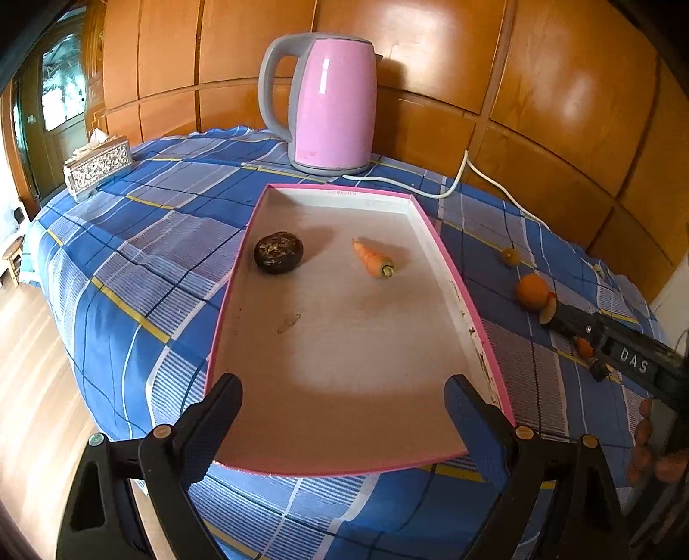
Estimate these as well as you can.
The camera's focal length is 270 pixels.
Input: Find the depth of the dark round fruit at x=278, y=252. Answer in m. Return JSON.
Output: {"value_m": 0.215}
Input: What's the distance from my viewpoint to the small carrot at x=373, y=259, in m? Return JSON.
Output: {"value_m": 0.232}
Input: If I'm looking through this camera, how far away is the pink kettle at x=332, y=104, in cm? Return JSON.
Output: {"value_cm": 30.5}
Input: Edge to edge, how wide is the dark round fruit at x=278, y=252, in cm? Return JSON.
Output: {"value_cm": 4.4}
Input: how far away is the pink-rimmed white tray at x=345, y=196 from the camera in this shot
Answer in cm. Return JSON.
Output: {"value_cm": 30.7}
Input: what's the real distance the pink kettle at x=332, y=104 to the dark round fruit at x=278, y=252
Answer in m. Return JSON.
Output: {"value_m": 0.262}
